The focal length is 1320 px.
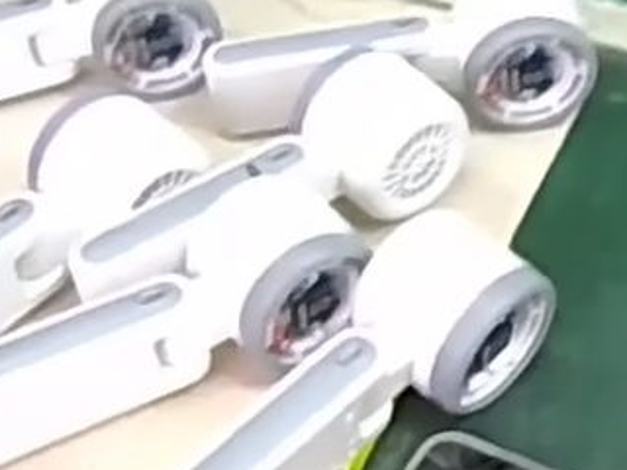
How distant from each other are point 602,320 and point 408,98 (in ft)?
0.393

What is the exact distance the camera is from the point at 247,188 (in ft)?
1.665

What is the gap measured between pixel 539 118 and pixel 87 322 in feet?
0.758

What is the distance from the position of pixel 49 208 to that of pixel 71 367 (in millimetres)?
78

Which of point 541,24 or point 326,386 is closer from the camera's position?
point 326,386

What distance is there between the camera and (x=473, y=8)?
588 millimetres

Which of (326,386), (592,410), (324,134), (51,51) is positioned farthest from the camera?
(51,51)

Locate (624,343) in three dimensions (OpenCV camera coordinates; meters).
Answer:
(0.121, 0.042, 0.506)

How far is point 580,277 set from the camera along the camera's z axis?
540mm

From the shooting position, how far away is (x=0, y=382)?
1.510 feet

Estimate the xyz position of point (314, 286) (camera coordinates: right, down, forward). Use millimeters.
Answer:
(0, 19, 482)

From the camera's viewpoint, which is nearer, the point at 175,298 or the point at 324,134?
the point at 175,298

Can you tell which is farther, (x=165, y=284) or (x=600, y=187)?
(x=600, y=187)

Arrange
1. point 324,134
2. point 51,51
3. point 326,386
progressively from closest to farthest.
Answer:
point 326,386
point 324,134
point 51,51

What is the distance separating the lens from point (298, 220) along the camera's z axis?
504 mm

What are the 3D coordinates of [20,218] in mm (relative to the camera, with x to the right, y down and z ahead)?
(-110, -6, 509)

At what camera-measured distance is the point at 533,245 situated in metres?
0.553

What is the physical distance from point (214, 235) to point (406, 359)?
0.297ft

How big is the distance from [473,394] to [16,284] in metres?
0.178

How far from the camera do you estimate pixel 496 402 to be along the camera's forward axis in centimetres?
48.5

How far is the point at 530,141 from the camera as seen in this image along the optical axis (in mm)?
591

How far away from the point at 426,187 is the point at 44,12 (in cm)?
19.7

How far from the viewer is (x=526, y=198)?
56.4 centimetres
